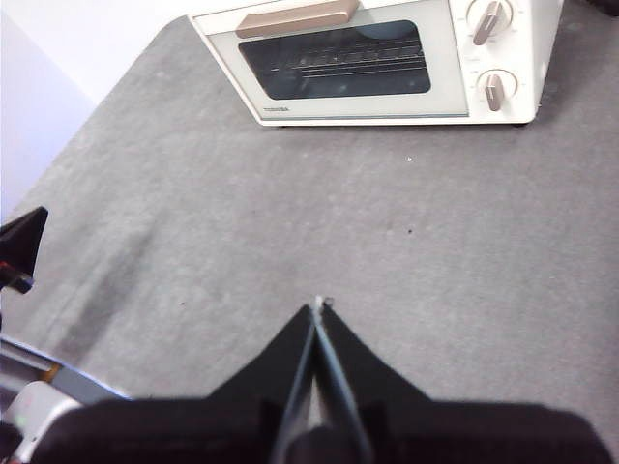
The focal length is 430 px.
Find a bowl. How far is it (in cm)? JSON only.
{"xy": [384, 30], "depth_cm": 42.7}
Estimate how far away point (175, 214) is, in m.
0.636
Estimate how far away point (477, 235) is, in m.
0.432
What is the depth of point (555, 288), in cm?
37.6
